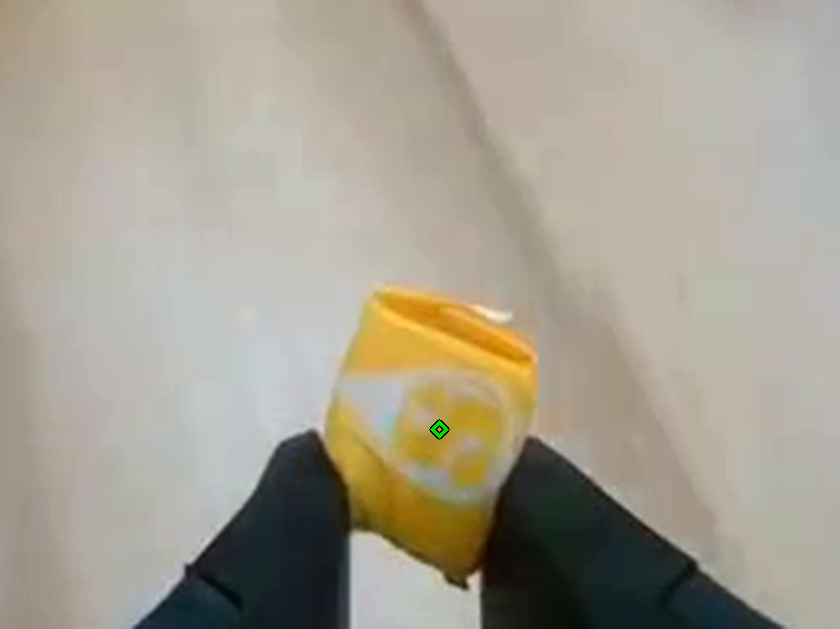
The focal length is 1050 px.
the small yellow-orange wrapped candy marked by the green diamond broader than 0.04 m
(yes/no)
no
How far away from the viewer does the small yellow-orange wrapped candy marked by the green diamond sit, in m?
0.097 m
